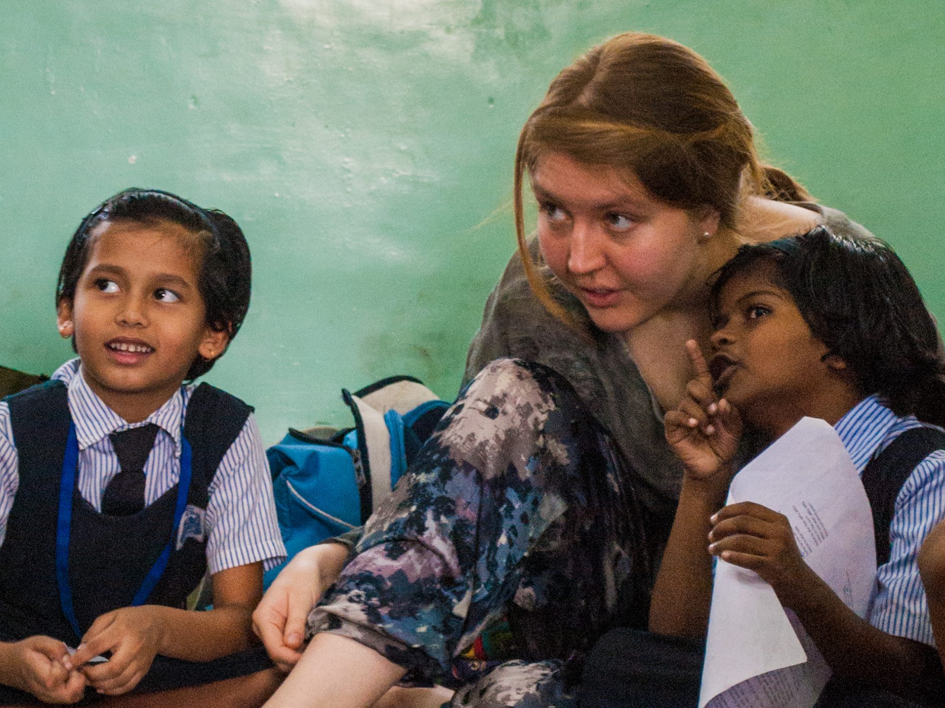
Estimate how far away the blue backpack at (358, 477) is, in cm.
314.0
